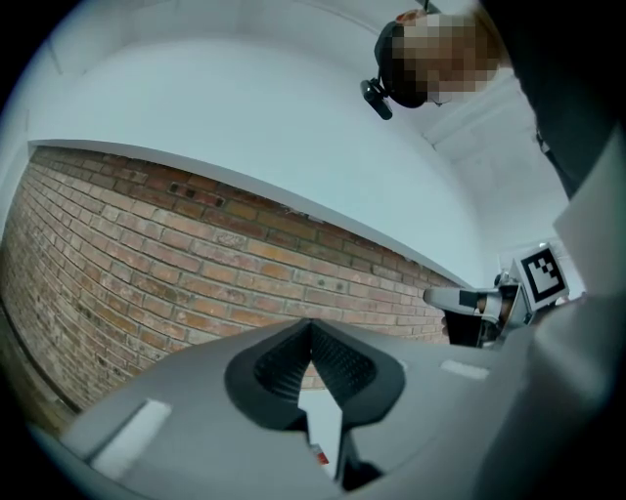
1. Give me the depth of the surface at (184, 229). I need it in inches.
15.8 in
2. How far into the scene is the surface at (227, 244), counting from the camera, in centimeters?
45.1 cm
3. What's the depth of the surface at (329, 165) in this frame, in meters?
0.474 m
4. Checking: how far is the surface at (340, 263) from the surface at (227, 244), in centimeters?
43.4 cm
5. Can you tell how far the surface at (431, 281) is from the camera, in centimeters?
87.3 cm
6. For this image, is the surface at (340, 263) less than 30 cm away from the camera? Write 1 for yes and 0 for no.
0
